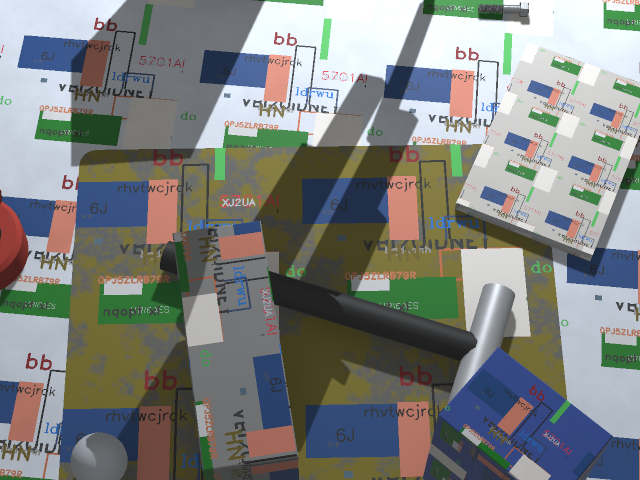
distance from the book at [555, 152] to the hammer at [397, 320] is roughly 214 millimeters
The range from the camera to point [347, 396] is 1092 millimeters.
In this image, the depth of the hammer at [397, 320] is roughly 1093 millimeters.
The z-distance from the camera to point [511, 162] is 1172 millimeters.
The camera sees the box at [235, 355] at a depth of 871 millimeters.
The image puts the bolt at [506, 9] at a depth of 1245 millimeters.
As far as I can tell, the book at [555, 152] is 1176 millimeters from the camera.
The camera sees point [611, 191] at a depth of 1160 millimeters.
